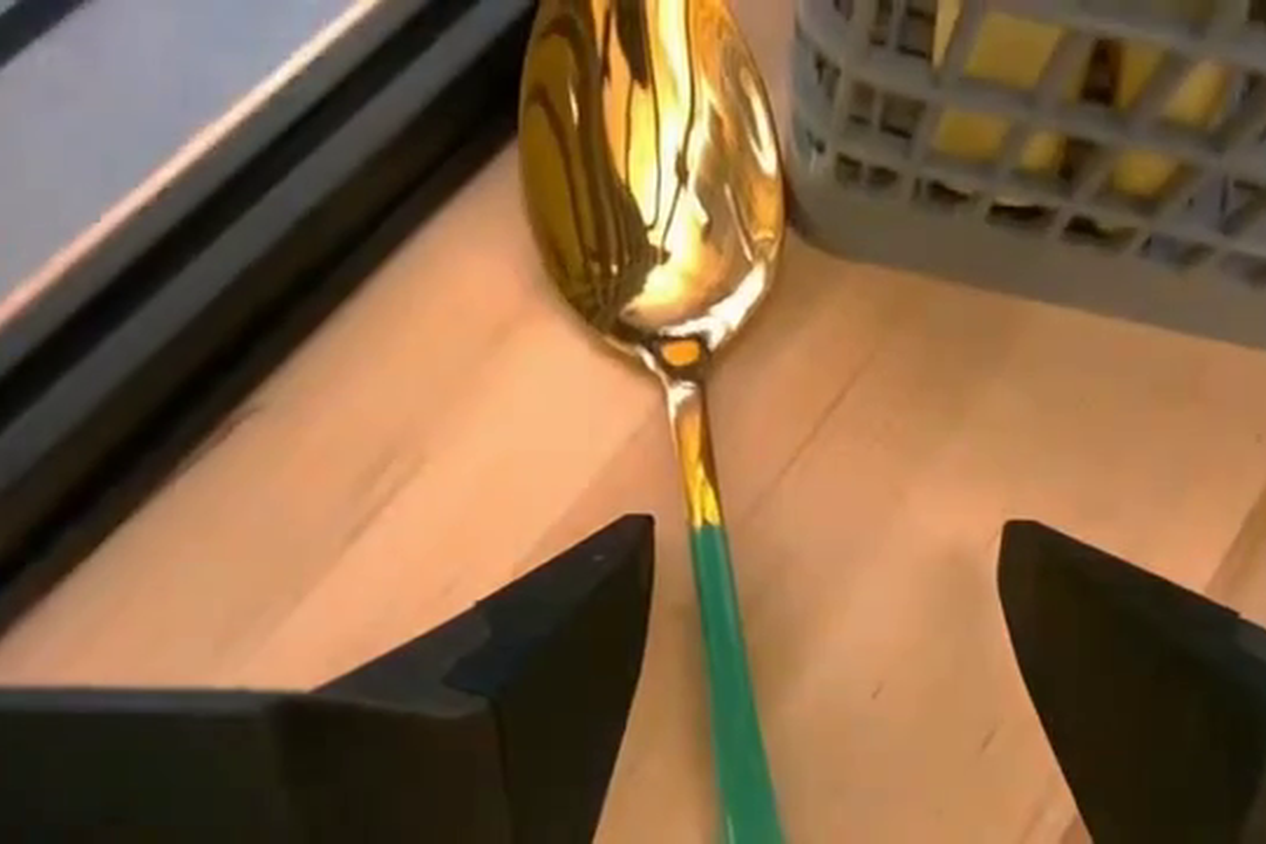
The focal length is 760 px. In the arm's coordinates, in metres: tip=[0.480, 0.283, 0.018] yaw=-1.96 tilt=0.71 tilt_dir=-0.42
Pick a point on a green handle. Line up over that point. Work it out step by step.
Green handle: at (725, 652)
Spot straight below the gripper: (815, 561)
Gap right in the picture ≈ -0.012 m
Gap up in the picture ≈ -0.013 m
Picture right, in the arm's axes = (cos(yaw), sin(yaw)) = (cos(-1.96), sin(-1.96)) = (-0.379, -0.925)
Picture up, in the arm's axes = (-sin(yaw), cos(yaw)) = (0.925, -0.379)
Move = gap right × picture right + gap up × picture up = -0.012 × (-0.379, -0.925) + (-0.013) × (0.925, -0.379) = (-0.007, 0.016) m
Goal = tip + move = (0.480, 0.283) + (-0.007, 0.016) = (0.473, 0.299) m
Length of the move = √((-0.007)² + 0.016²) = 0.017 m
Lined up before moving (within 0.02 m)? 0.017 < 0.02, so yes
